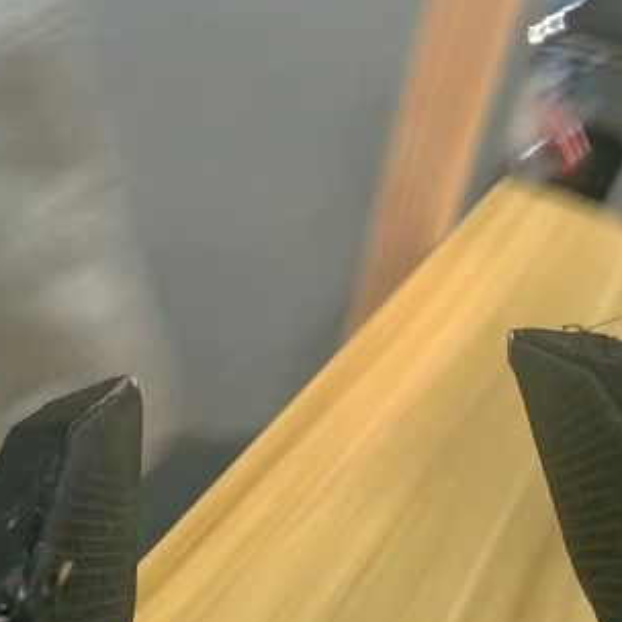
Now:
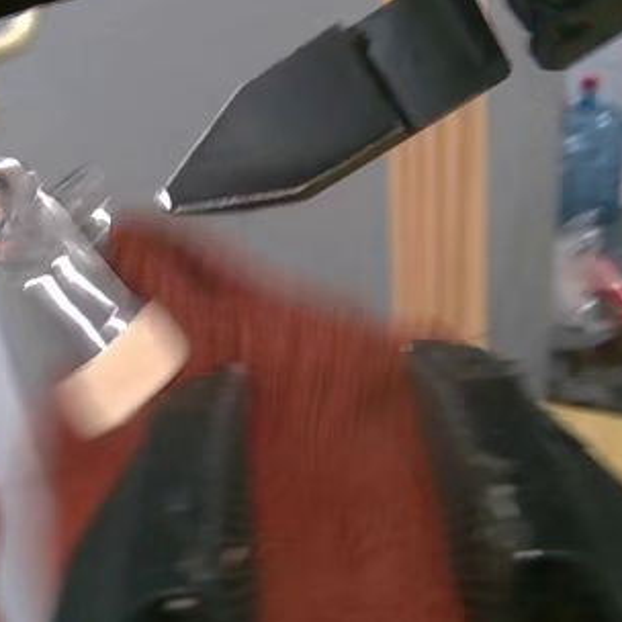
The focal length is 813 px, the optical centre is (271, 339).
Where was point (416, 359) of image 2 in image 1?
on the gripper
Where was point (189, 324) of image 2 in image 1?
moved
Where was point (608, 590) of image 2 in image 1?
on the gripper
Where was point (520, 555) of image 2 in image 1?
on the gripper
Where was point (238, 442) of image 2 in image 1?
on the gripper
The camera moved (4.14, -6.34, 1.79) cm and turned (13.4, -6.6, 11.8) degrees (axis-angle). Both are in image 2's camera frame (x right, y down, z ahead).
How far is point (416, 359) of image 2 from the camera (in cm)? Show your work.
Same point in image 1: it moves with the camera, so can't triangulate
Depth by eye ≈ 11.0 cm
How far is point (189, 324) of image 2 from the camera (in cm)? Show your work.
Same point in image 1: it moved, so can't triangulate
Depth by eye ≈ 12.2 cm
